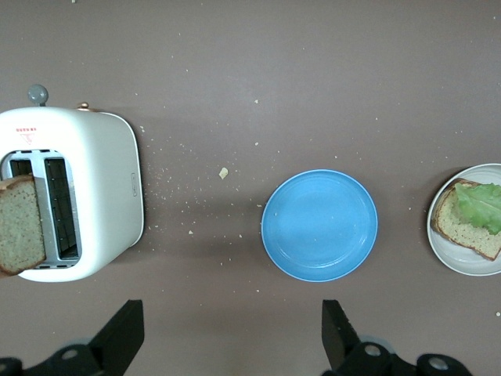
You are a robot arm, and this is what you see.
1. Along the gripper's axis, how far is the blue plate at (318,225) ahead of the jaws? Roughly is fine.
37 cm.
2. how much do we translate the arm in the plane at right angles to the fingers to target the white toaster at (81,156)
Roughly is fine.
Left by 20 cm; up by 9 cm.
3. what's the side-to-side gap from the fingers to the blue plate
Roughly is fine.
Right by 13 cm.
4. Compute the distance along the gripper's forward axis from the finger tips to the white toaster. Roughly is fine.
21 cm.
